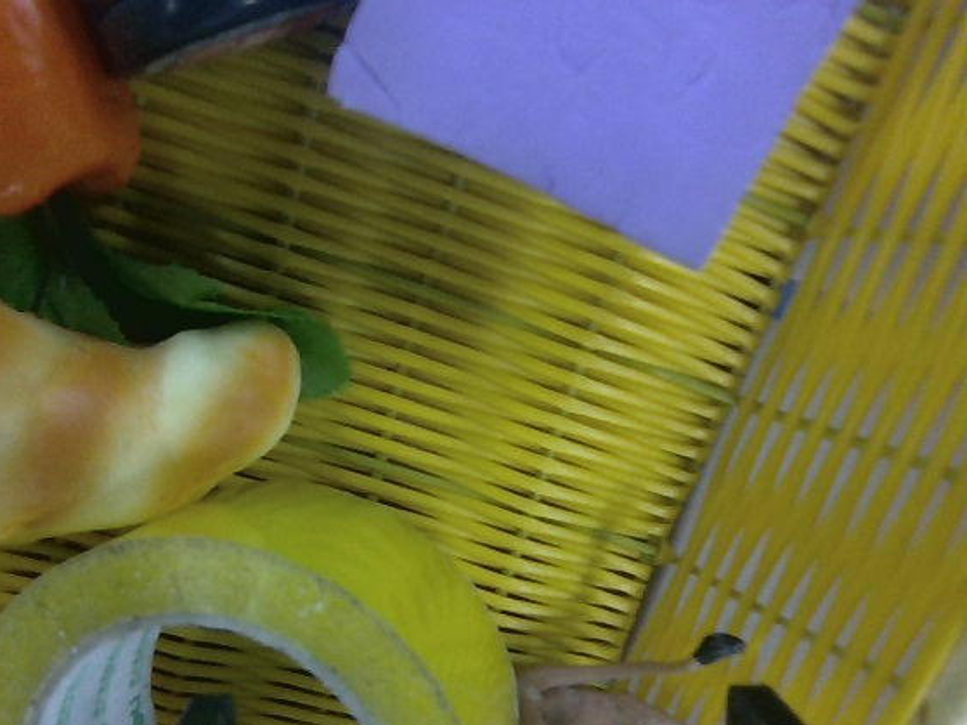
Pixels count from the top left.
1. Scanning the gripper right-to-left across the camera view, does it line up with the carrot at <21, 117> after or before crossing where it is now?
After.
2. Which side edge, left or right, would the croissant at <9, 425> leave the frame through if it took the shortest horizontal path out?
Left.
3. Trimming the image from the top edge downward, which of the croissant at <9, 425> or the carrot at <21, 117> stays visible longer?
The croissant.
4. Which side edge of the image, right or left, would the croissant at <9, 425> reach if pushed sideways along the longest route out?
Right.
